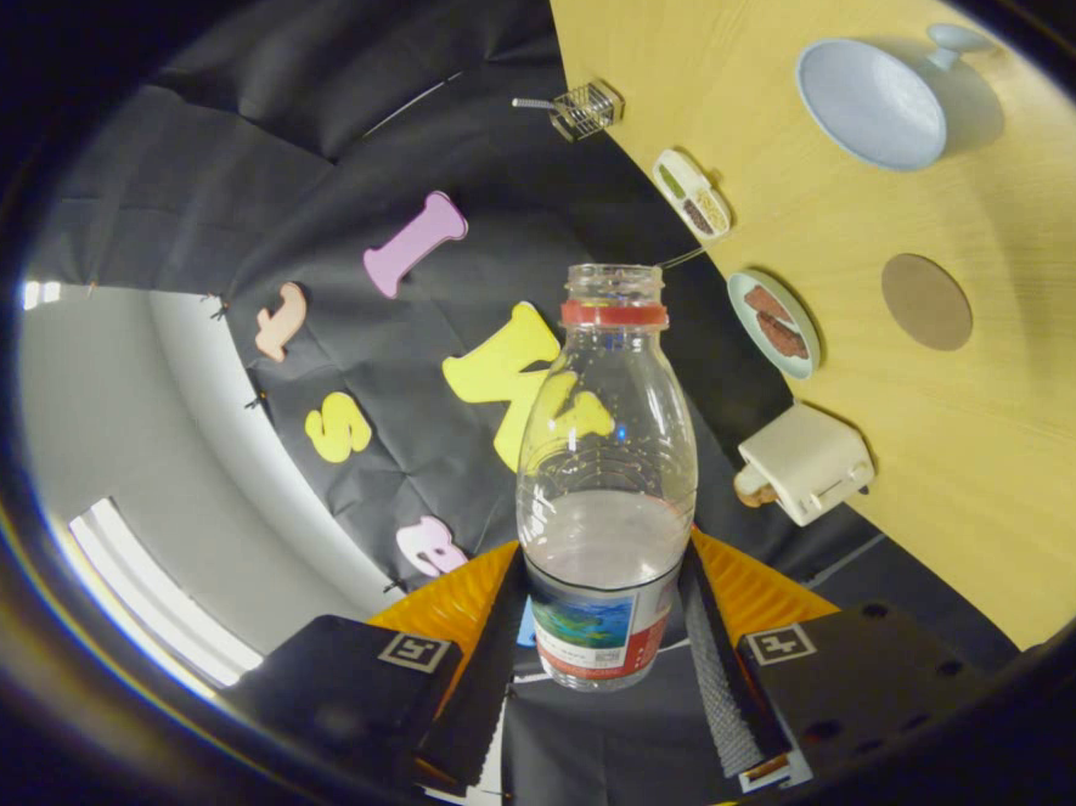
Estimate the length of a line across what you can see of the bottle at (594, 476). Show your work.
True size ≈ 5.2 cm
Edges: (517, 473), (697, 482)
Size in the image = √((697 − 517)² + (482 − 473)²) = 180 px
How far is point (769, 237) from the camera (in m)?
0.453
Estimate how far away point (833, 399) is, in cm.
56.0
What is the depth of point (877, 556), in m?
0.792
